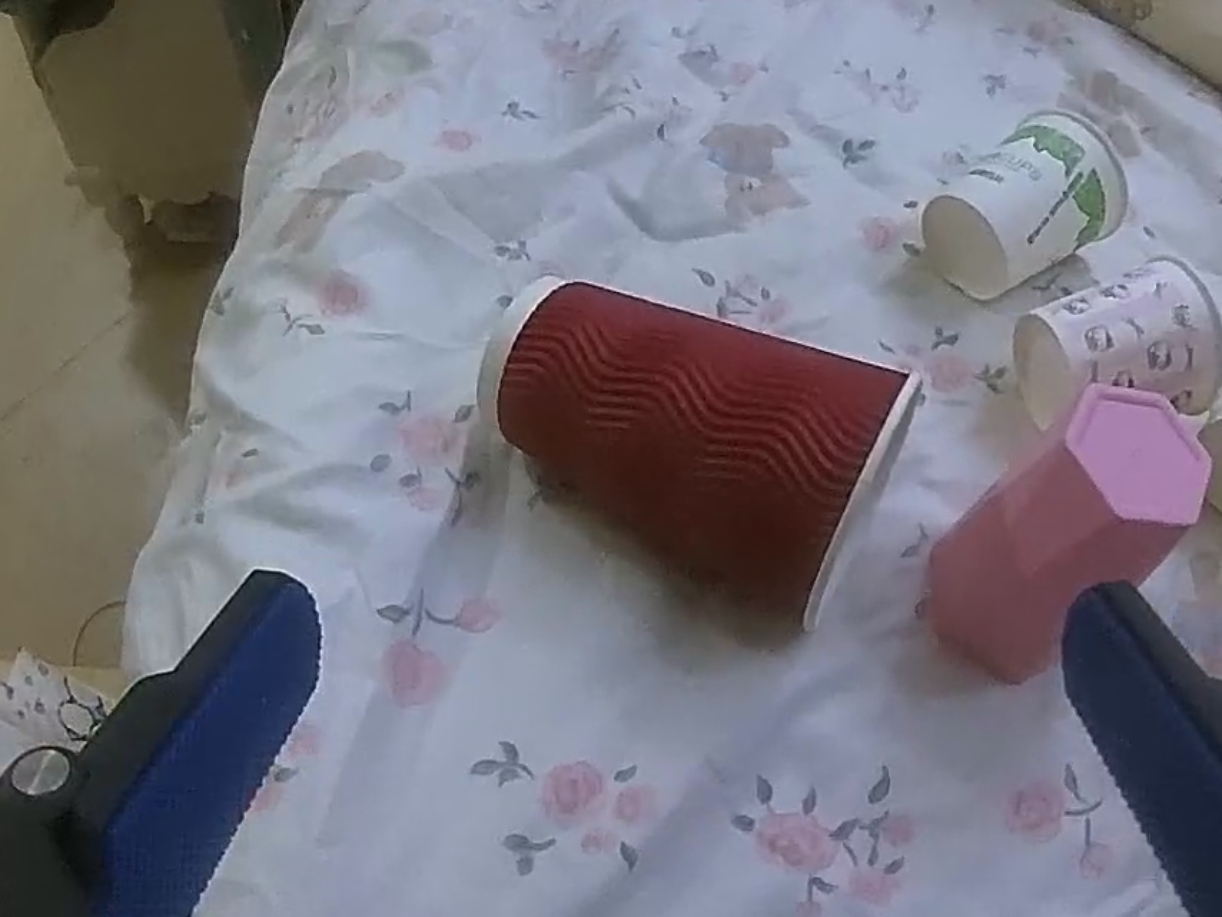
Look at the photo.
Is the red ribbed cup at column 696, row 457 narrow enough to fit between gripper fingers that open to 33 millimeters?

nope

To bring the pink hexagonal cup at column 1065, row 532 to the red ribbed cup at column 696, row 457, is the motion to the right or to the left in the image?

left

